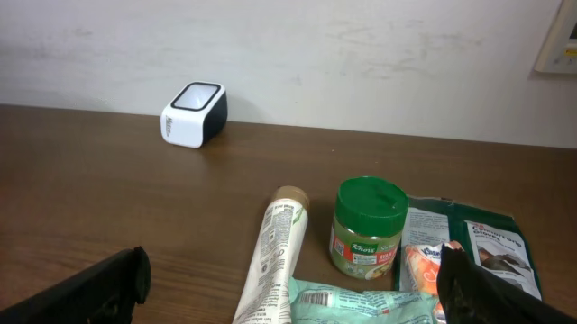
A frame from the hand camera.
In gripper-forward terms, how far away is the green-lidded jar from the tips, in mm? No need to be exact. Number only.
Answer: 149
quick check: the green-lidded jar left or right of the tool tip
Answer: right
